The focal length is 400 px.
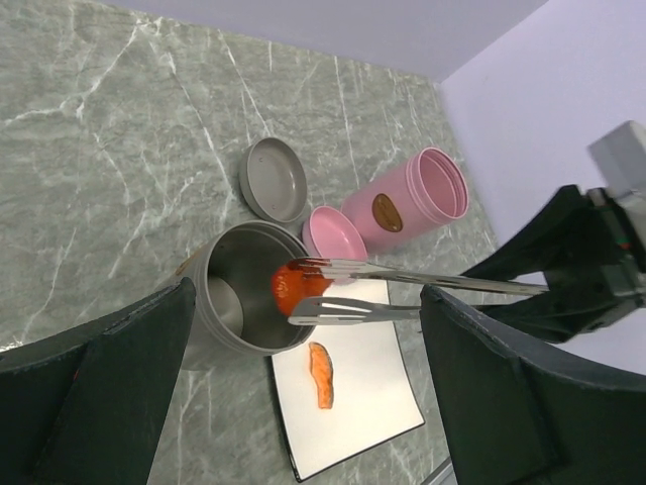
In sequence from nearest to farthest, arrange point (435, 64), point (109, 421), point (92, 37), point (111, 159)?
1. point (109, 421)
2. point (111, 159)
3. point (92, 37)
4. point (435, 64)

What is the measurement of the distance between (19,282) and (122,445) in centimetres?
32.2

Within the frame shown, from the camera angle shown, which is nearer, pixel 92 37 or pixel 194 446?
pixel 194 446

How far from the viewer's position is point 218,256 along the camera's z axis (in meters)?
0.372

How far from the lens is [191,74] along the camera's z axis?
1.712 ft

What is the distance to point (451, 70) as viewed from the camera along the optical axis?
94.9 cm

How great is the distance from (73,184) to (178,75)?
0.683ft

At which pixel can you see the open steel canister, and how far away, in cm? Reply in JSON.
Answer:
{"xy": [227, 303], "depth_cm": 44.5}

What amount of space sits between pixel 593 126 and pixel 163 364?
0.920 meters

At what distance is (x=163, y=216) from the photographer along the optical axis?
43.7 centimetres

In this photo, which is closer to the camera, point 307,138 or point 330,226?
point 330,226

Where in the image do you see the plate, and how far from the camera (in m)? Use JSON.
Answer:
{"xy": [373, 404], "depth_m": 0.513}

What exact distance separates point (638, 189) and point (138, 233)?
0.414 m

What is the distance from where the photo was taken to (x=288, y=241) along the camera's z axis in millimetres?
346

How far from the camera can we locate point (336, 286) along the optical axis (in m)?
0.538

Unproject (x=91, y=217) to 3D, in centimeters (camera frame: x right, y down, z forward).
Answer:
(-23.0, -2.7, 39.1)

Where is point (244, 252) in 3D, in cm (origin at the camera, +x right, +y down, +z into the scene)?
(-7.2, 0.6, 36.8)

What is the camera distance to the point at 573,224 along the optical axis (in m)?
0.260

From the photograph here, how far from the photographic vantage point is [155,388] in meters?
0.116
